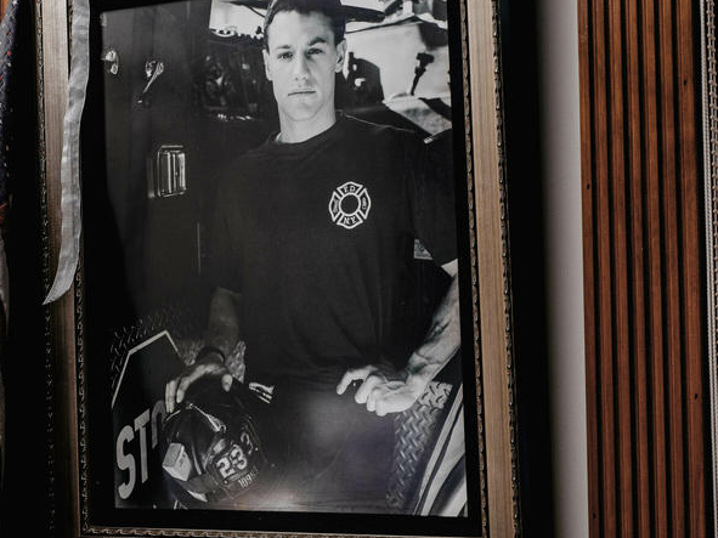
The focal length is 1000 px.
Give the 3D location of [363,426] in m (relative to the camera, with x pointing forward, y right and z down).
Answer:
(1.03, 0.00, 0.16)

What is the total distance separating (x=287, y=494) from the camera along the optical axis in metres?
1.05

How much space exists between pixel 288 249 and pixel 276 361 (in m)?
0.12

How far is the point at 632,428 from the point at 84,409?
58 centimetres

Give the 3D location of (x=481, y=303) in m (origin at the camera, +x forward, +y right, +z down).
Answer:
(1.00, 0.12, 0.03)

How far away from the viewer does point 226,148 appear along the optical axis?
1071 mm

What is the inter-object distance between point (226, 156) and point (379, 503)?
1.30ft

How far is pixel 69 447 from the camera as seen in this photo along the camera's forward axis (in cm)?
110

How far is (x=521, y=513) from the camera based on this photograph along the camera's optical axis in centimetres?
99

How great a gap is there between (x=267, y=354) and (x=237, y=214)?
0.15 metres

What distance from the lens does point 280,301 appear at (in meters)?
1.05

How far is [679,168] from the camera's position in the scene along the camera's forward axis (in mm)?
969

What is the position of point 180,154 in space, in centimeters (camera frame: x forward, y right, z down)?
(108, -20, -12)

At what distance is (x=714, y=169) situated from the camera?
92 centimetres

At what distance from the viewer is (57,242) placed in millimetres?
1115

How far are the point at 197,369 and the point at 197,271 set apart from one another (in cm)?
11

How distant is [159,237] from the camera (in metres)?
1.09

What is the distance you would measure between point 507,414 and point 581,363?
9 centimetres
